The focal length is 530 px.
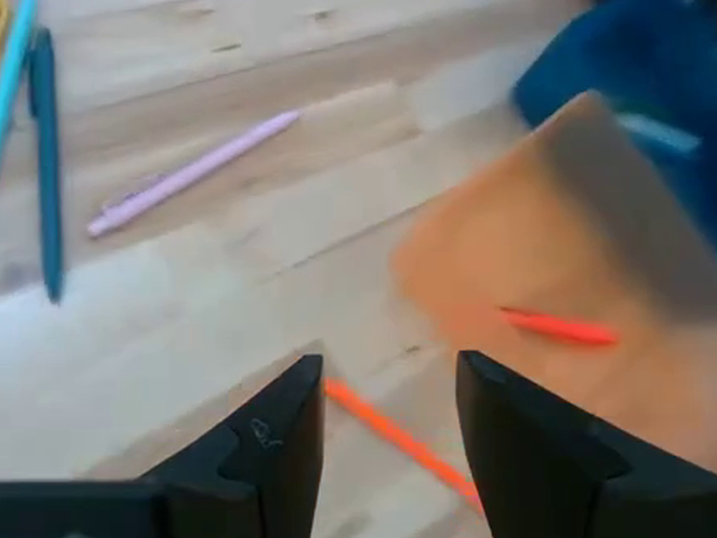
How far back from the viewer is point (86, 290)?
250mm

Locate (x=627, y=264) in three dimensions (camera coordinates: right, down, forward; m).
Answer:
(0.204, -0.004, 0.411)

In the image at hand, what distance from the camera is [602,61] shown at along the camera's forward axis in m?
0.49

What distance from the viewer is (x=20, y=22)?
26.7 cm

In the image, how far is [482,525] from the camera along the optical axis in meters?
0.31

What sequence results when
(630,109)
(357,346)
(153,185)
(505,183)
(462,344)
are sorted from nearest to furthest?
(153,185) < (357,346) < (462,344) < (505,183) < (630,109)

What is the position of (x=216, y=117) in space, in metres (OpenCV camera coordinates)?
(-0.083, -0.088, 0.308)

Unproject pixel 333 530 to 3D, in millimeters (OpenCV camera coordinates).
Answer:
(-13, 134, 269)

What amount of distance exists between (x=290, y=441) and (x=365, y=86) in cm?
33.0

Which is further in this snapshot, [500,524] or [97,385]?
[97,385]

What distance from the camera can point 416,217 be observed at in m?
0.35

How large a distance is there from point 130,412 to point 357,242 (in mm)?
158

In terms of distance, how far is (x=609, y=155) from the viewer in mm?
377

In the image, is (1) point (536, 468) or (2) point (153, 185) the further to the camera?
(2) point (153, 185)

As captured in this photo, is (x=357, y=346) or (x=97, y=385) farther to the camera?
(x=357, y=346)

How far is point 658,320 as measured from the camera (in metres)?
0.41

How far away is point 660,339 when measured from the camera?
0.42 metres

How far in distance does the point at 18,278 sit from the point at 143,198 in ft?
0.23

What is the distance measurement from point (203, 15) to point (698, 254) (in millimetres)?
363

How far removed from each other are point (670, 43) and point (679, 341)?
0.27 meters

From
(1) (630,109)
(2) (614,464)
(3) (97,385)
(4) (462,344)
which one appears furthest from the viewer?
(1) (630,109)

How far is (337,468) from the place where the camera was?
0.28 meters

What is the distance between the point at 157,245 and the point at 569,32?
12.77 inches
